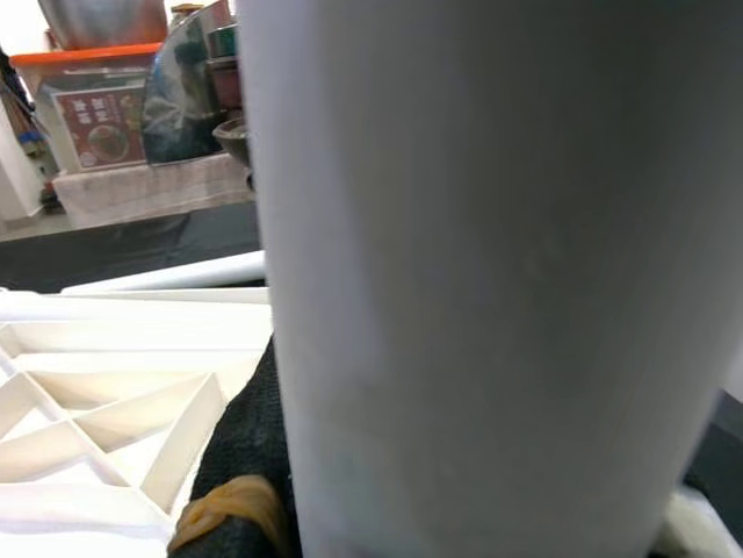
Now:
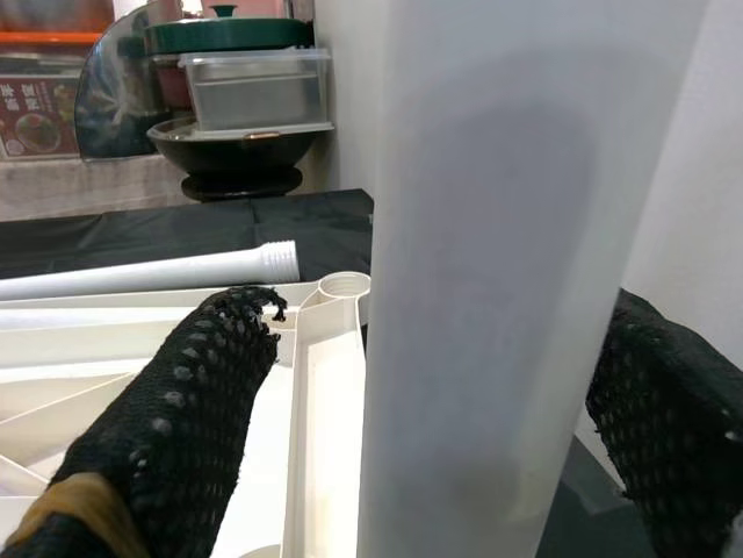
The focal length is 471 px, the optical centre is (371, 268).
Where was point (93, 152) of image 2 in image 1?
[157, 158]
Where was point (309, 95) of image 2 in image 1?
hidden
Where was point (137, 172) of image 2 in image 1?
[200, 173]
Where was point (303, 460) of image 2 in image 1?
hidden
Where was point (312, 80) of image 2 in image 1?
hidden
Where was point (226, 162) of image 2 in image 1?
hidden
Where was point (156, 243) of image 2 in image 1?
[247, 238]
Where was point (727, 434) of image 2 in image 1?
out of view
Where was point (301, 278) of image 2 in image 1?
hidden
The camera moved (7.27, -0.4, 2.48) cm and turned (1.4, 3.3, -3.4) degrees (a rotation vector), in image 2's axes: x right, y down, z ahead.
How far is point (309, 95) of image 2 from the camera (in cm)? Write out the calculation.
Match in image 1: hidden, so can't triangulate
Depth by eye ≈ 84.5 cm
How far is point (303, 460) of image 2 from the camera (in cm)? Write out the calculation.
Match in image 1: hidden, so can't triangulate
Depth by eye ≈ 26.1 cm
